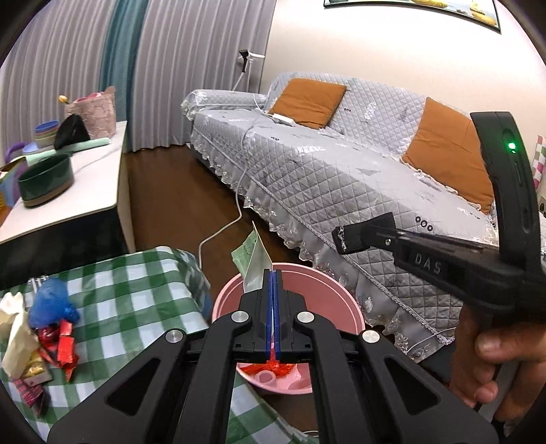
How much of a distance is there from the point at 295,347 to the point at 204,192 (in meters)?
1.24

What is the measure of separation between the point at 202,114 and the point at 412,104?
133.0cm

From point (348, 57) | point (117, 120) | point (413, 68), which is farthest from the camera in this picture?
point (117, 120)

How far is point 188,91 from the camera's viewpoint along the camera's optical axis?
1.67m

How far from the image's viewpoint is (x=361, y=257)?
540mm

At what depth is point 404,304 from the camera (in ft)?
1.47

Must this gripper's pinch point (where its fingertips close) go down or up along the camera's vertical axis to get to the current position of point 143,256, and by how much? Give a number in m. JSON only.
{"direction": "down", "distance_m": 0.023}

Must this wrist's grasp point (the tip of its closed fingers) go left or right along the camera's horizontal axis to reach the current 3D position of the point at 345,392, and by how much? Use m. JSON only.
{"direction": "right", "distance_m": 0.020}

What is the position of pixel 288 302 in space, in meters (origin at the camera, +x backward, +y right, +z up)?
(-0.093, 0.007, -0.037)

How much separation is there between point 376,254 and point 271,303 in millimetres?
492

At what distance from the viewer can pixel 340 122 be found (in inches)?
47.24

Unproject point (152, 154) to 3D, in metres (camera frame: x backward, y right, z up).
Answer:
(-1.691, -1.153, 0.653)

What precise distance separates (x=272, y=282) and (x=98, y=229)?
0.31 m

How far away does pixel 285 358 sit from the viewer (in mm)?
66

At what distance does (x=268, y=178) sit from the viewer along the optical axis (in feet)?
2.63

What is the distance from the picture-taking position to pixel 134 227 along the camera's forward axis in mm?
831

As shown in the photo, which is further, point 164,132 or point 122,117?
point 164,132

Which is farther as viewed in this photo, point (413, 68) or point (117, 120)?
point (117, 120)

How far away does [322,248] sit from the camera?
65.9 cm

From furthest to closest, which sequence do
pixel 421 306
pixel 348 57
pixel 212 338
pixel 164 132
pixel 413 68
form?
pixel 164 132
pixel 348 57
pixel 413 68
pixel 421 306
pixel 212 338

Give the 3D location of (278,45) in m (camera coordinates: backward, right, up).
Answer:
(-1.615, 0.060, 1.853)

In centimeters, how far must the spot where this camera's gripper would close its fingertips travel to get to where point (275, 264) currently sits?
27.7

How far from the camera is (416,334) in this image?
418mm

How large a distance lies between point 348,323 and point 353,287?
0.27 meters

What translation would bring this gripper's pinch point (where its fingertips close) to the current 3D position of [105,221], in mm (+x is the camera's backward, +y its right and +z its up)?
(-118, -260, 36)

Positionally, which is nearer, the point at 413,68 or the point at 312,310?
the point at 312,310

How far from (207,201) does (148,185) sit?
0.48m
